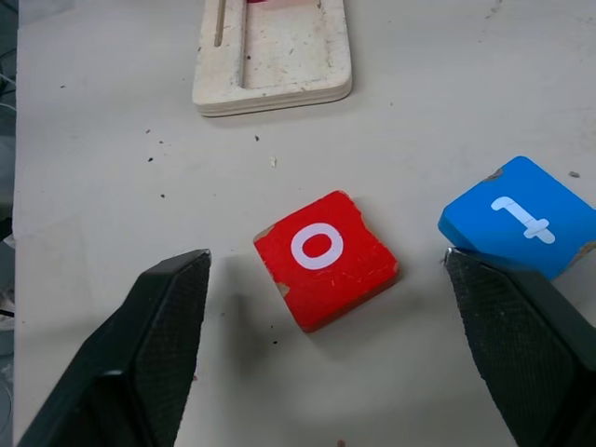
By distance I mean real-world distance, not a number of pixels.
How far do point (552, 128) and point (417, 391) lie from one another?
0.100 m

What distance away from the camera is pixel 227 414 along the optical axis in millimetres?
101

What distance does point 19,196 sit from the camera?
153mm

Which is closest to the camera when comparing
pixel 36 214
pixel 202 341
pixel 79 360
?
pixel 79 360

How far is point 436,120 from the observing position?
0.436ft

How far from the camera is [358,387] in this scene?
0.099 meters

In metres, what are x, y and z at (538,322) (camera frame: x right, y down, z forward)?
(0.043, 0.017, 0.063)

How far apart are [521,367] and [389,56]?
127mm

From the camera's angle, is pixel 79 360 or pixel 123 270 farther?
pixel 123 270

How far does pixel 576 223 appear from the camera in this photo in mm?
101

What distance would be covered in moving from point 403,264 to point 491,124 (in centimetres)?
6.3

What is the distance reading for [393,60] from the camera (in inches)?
5.88

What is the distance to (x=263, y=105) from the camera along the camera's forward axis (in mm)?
148

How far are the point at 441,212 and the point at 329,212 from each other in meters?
0.037

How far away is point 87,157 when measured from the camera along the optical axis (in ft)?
0.509

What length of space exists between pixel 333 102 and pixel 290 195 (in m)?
0.044

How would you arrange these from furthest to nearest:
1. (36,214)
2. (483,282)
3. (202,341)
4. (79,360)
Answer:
(36,214)
(202,341)
(483,282)
(79,360)

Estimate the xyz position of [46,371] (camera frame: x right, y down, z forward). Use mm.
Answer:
(-81, 48, 119)

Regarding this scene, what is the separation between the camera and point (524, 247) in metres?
0.100

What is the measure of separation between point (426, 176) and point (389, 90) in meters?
0.042

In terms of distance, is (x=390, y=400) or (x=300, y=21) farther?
(x=300, y=21)

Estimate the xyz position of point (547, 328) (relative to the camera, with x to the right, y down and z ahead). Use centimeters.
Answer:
(4.3, 1.8, 6.2)

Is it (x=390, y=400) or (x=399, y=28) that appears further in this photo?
(x=399, y=28)
